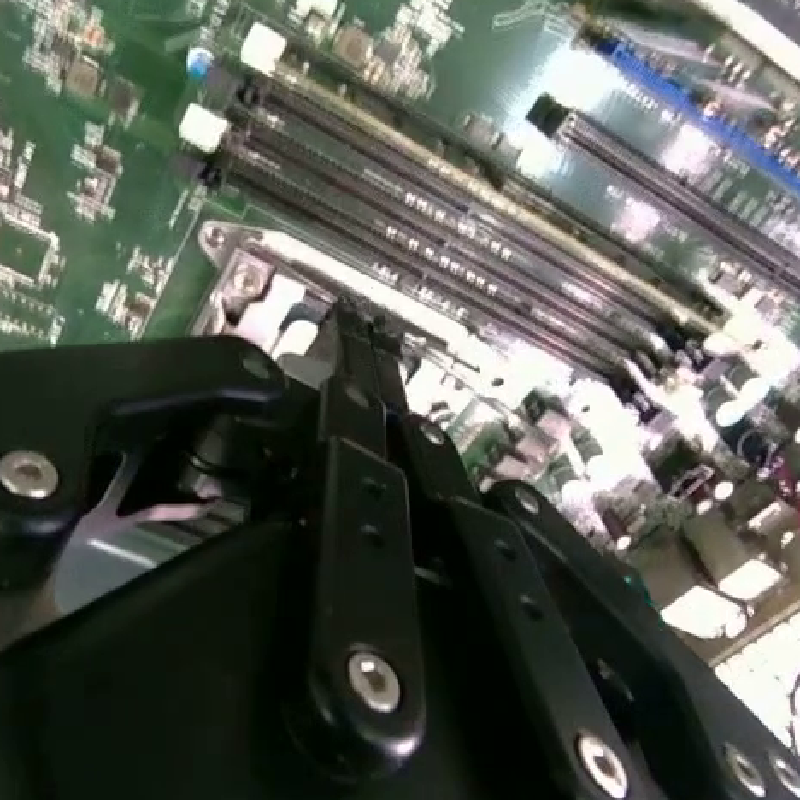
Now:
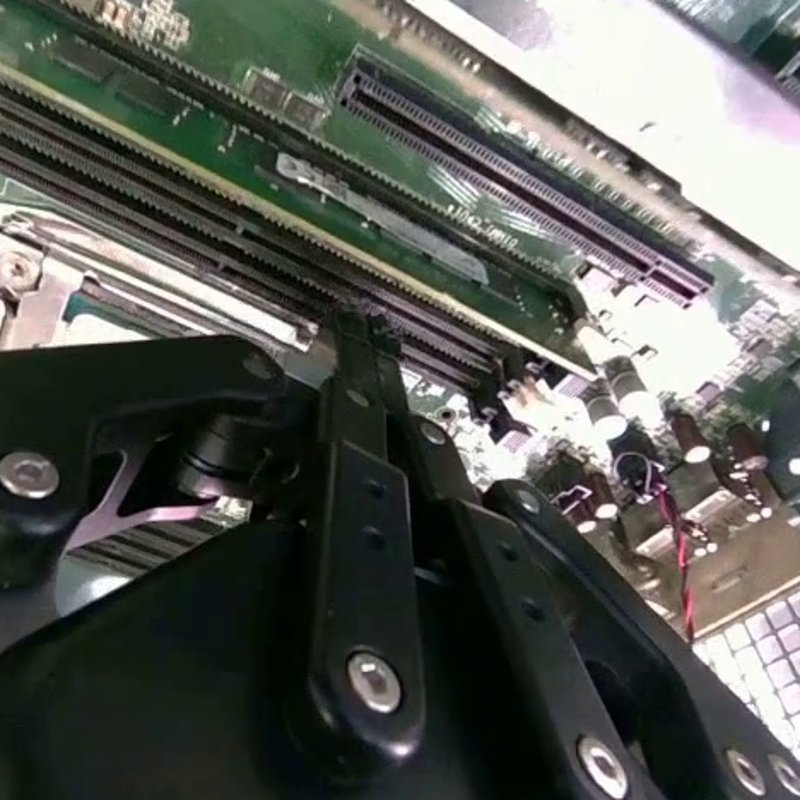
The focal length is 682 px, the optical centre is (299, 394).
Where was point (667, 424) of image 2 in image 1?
[771, 411]
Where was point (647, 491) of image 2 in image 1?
[767, 465]
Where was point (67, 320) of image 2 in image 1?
[282, 329]
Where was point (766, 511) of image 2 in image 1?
out of view
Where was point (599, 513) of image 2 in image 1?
[716, 492]
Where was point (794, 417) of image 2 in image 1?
out of view
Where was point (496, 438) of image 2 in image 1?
[646, 420]
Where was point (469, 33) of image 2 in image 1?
out of view
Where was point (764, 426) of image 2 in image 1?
out of view
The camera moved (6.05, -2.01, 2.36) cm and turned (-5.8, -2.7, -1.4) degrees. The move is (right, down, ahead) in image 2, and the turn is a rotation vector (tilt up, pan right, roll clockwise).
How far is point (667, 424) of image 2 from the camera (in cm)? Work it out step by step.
Same point in image 1: (771, 411)
Lens distortion: small
Without the rotation = (771, 411) rotated by (5.8, 2.7, 1.4) degrees = (821, 354)
Disparity in x = 821 - 667 = 154 px
Pixels from centre = 821 - 299 = 522 px
Depth = (focal length * move right - pixels from centre * move ahead) / disparity = (682 * 6.05 - 522 * 2.36) / 154 = (4126.1 - 1231.92) / 154 = 2894.18 / 154 = 18.8 cm
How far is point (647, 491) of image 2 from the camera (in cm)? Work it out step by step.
Same point in image 1: (767, 465)
Lens distortion: small
Without the rotation = (767, 465) rotated by (5.8, 2.7, 1.4) degrees = (812, 409)
Disparity in x = 812 - 647 = 165 px
Pixels from centre = 812 - 299 = 513 px
Depth = (focal length * move right - pixels from centre * move ahead) / disparity = (682 * 6.05 - 513 * 2.36) / 165 = (4126.1 - 1210.68) / 165 = 2915.42 / 165 = 17.7 cm
